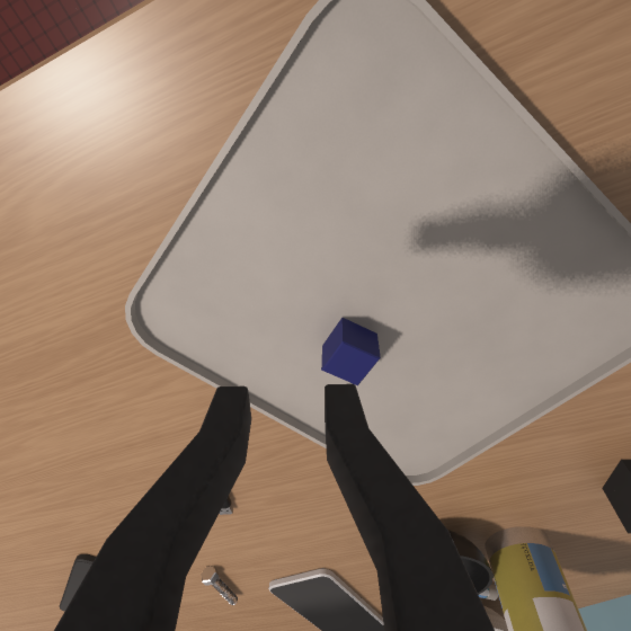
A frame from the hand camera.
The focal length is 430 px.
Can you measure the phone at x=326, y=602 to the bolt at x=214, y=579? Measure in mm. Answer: approx. 127 mm
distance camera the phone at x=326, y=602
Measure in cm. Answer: approx. 47.3 cm
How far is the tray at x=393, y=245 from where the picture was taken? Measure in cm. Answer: approx. 23.6 cm
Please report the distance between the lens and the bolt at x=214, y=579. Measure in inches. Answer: approx. 17.5 in
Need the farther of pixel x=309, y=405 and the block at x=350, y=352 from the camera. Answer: pixel x=309, y=405
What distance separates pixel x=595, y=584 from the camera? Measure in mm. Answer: approx. 444 mm
